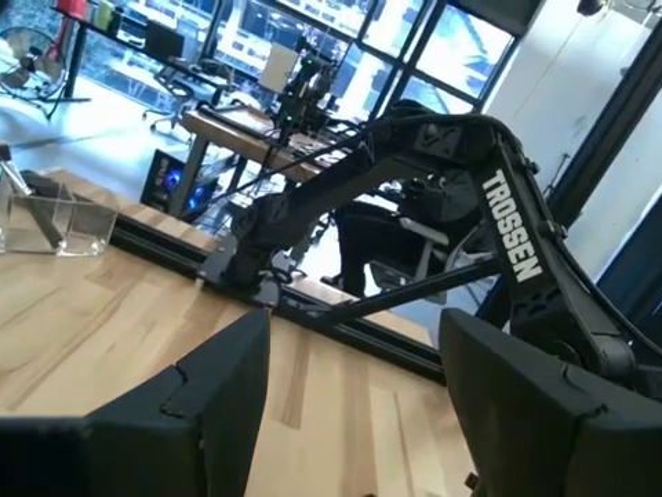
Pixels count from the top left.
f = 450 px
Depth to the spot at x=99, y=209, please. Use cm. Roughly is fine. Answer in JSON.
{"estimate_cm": 57}
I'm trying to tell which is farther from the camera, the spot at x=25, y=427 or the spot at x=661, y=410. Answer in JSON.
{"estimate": "spot at x=661, y=410"}
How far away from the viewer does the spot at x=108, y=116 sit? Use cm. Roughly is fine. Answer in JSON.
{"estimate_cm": 389}
